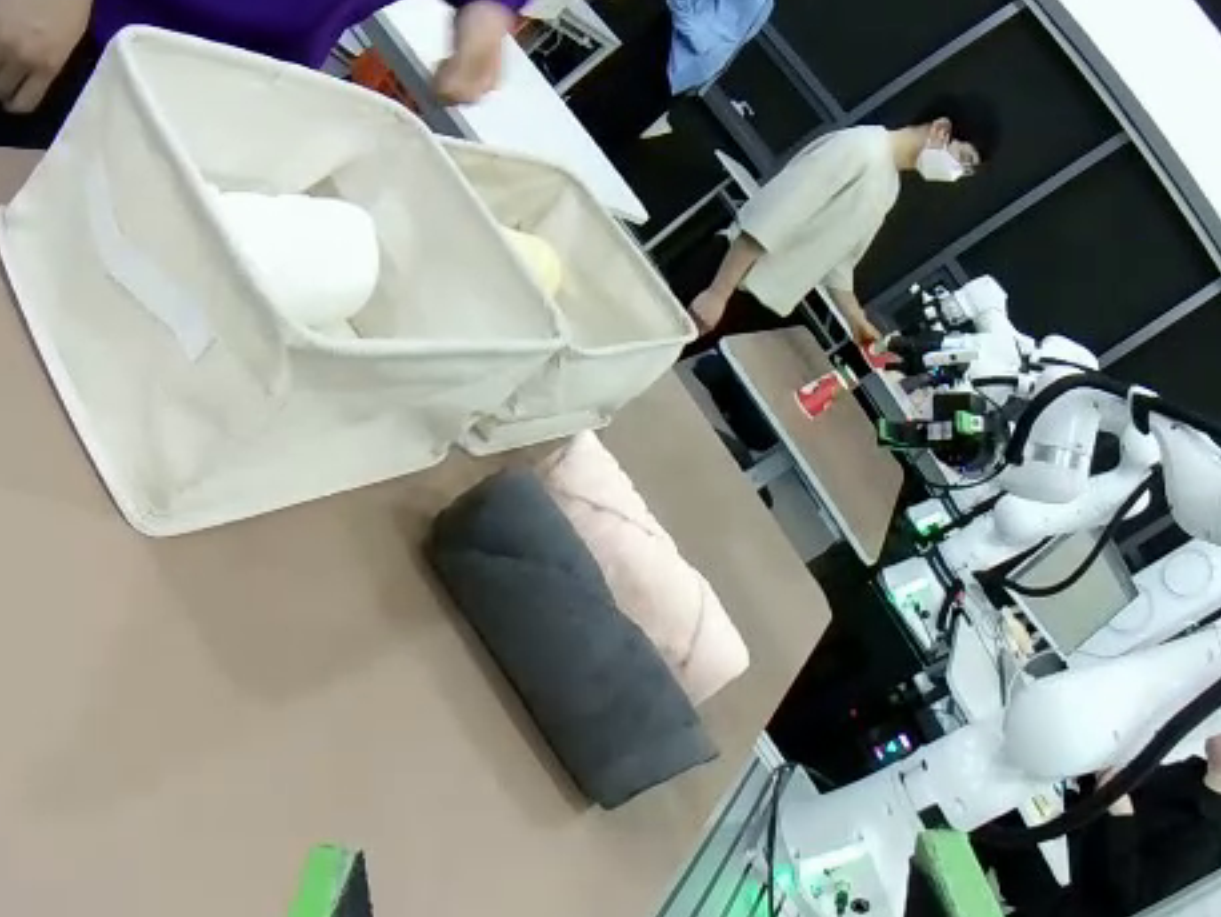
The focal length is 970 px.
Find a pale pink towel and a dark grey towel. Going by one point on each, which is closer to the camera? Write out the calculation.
Pale pink towel: pixel (662, 593), depth ≈ 69.1 cm
Dark grey towel: pixel (609, 702), depth ≈ 55.2 cm
Comparison: 55.2 < 69.1
Answer: dark grey towel
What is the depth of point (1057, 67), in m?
3.680
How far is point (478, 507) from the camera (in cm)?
56.3
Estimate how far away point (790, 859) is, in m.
1.059
